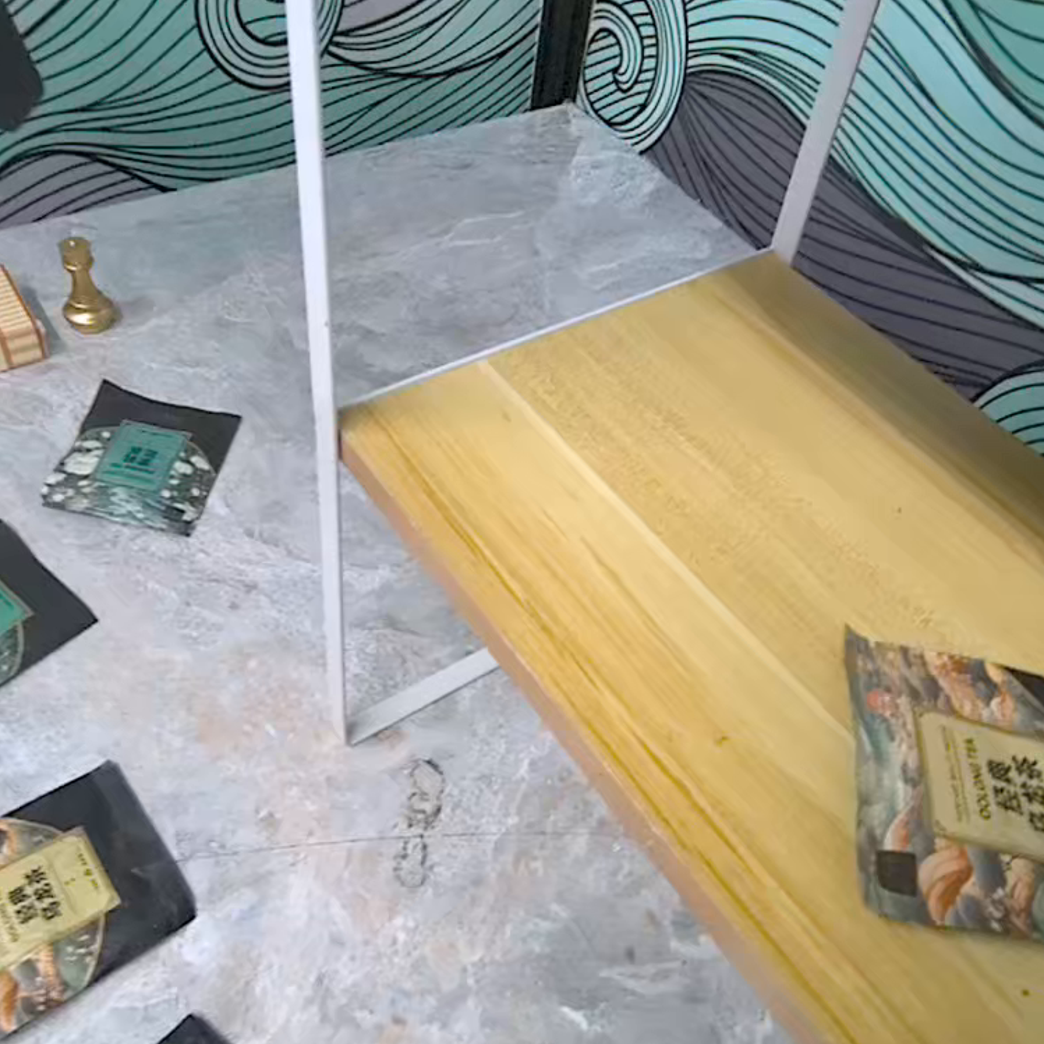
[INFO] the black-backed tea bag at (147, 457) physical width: 7.7 centimeters
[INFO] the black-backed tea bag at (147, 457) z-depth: 49.1 centimeters
